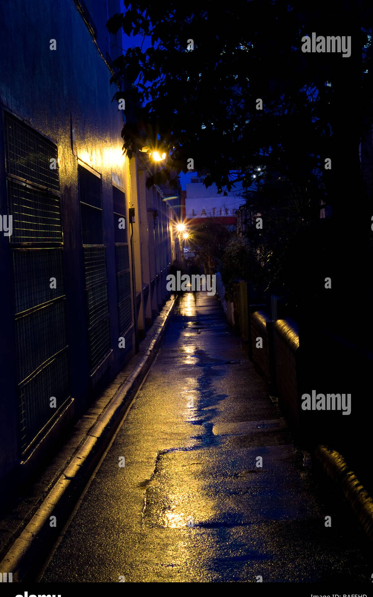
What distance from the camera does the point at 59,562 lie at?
4.21m

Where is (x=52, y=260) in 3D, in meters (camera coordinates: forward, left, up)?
(6.69, 1.38, 0.39)

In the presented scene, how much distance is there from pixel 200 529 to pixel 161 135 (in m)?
4.84

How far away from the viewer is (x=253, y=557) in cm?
407

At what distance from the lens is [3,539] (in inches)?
165

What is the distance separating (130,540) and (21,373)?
1640 mm

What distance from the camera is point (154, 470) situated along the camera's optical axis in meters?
6.08

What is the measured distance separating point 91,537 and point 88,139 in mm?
6115

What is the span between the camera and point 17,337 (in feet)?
16.9

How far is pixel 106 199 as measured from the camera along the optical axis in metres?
11.1

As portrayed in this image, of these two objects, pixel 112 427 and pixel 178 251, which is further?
pixel 178 251

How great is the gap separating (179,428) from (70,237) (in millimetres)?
2614

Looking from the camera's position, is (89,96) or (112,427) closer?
(112,427)

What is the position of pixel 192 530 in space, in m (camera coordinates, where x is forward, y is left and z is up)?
(4.57, -0.04, -1.64)

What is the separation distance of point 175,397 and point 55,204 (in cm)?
375

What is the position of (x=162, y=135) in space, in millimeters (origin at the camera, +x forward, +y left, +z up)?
(7791, 288, 1952)

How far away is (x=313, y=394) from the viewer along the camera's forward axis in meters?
5.72

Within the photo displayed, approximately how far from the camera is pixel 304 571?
12.6 ft

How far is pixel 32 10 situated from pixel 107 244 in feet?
17.5

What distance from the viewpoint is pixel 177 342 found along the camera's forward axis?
1612cm
